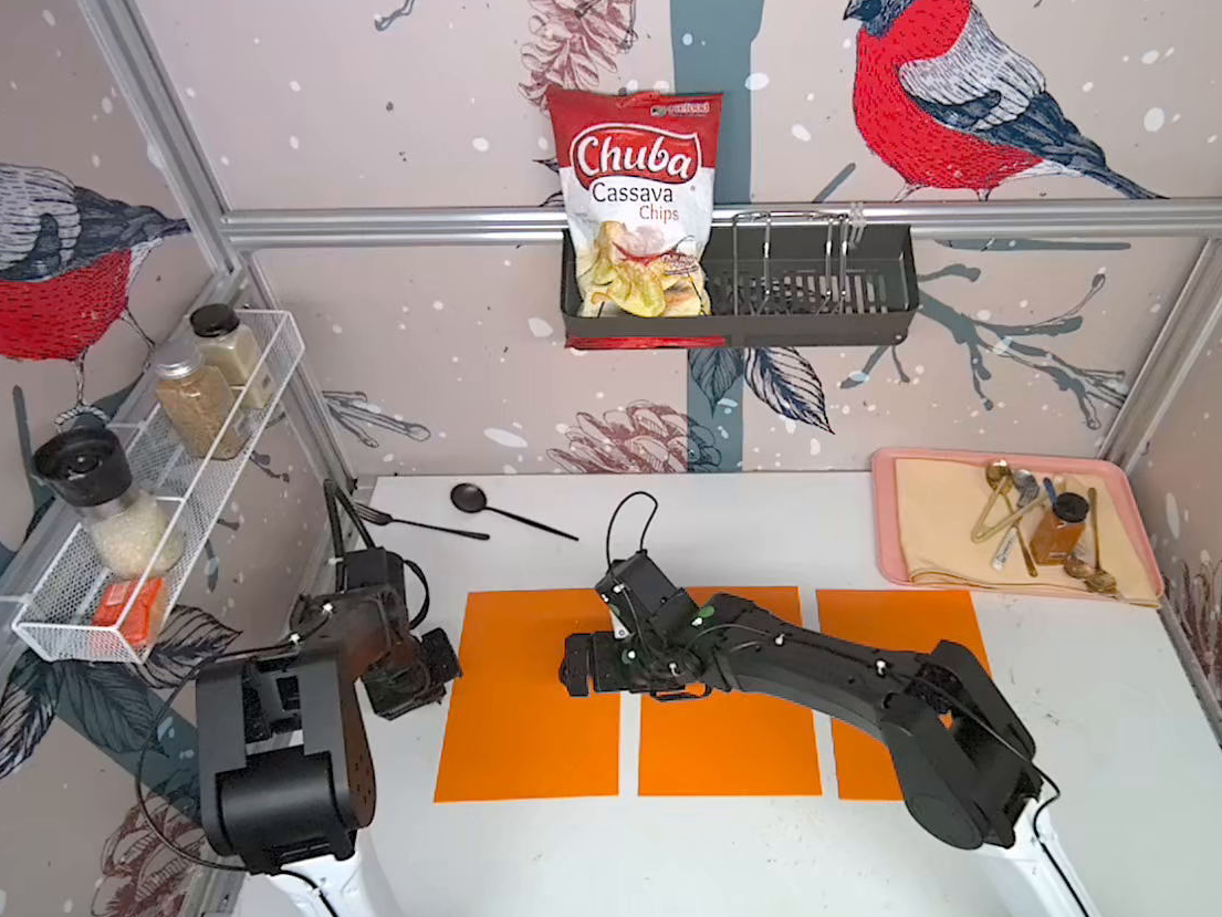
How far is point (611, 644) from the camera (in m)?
0.868
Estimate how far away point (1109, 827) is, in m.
0.906
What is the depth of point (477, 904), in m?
0.836
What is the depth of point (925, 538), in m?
1.148
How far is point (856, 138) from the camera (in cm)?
91.8
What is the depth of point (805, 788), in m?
0.920
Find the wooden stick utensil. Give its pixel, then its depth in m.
(1096, 564), 1.105 m
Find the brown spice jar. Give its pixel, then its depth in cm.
(194, 399), 76.1 cm
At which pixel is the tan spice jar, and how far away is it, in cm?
(226, 342), 81.5 cm
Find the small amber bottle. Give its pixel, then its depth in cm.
(1056, 535), 106.8 cm
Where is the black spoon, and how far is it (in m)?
(468, 497), 1.186 m
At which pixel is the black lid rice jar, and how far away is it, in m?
(87, 470), 0.643 m
